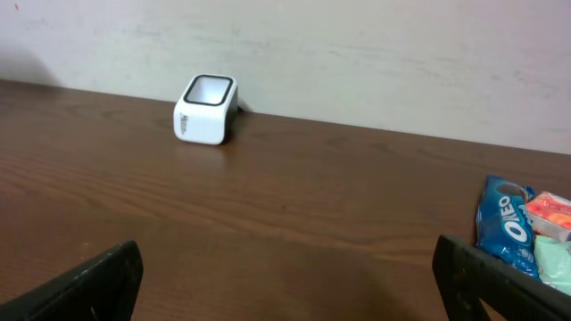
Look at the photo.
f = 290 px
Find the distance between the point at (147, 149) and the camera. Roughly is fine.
47 centimetres
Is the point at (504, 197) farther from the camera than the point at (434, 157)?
no
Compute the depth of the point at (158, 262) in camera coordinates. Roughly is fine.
29 centimetres
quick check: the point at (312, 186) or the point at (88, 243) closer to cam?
the point at (88, 243)
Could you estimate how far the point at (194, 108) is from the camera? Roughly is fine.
45 centimetres
